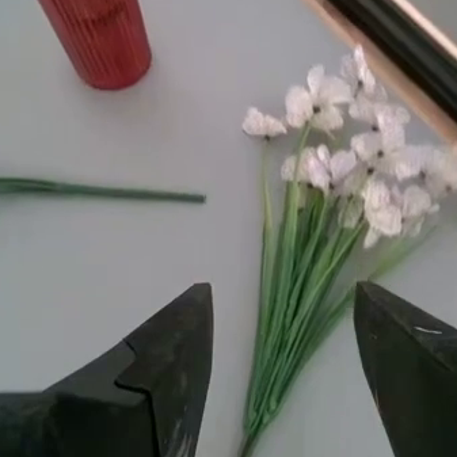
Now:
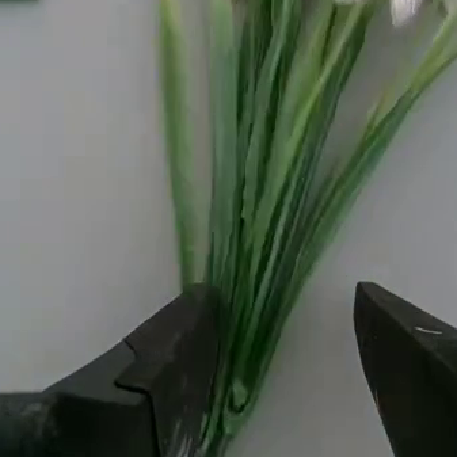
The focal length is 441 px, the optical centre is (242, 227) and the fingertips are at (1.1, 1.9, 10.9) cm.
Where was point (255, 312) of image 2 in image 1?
[284, 370]
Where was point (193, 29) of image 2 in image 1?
[276, 231]
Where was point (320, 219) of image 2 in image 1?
[321, 331]
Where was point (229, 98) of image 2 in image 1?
[289, 266]
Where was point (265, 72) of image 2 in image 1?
[304, 259]
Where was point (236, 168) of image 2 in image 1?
[287, 298]
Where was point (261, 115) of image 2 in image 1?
[300, 278]
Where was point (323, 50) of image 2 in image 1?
[332, 254]
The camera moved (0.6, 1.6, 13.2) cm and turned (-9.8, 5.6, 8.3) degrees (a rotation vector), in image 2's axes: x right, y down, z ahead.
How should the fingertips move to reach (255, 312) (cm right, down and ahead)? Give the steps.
Match in image 1: (284, 370)
Lens distortion: too large to triangulate
Depth ≈ 10.9 cm
Right of the camera = (x - centre x) · depth / focal length = (255 - 242) · 10.9 / 441 = 0.3 cm
Down from the camera = (y - centre y) · depth / focal length = (312 - 227) · 10.9 / 441 = 2.1 cm
From the fingertips = (right, down, depth) - fingertips = (0.3, 2.1, 10.9) - (1.1, 1.9, 10.9) = (-0.8, 0.2, 0.0) cm
Between the fingers? yes
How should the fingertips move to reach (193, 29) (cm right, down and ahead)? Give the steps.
Match in image 1: (276, 231)
Lens distortion: small
Corrected for the turn = (276, 231) rotated by (9.8, -5.6, -8.3) degrees = (228, 153)
Shift in y = 153 - 29 = 124 px
Pixels from centre = 153 - 227 = -74 px
Depth = (focal length · move down - pixels from centre · move ahead) / shift = (441 · 1.6 - (-74) · 13.2) / 124 = (705.6 - (-976.8)) / 124 = 1682.4 / 124 = 13.6 cm
Right of the camera = (x - centre x) · depth / focal length = (193 - 242) · 13.6 / 441 = -1.5 cm
Down from the camera = (y - centre y) · depth / focal length = (29 - 227) · 13.6 / 441 = -6.1 cm
From the fingertips = (right, down, depth) - fingertips = (-1.5, -6.1, 13.6) - (1.1, 1.9, 10.9) = (-2.6, -8.0, 2.7) cm
Between the fingers? no
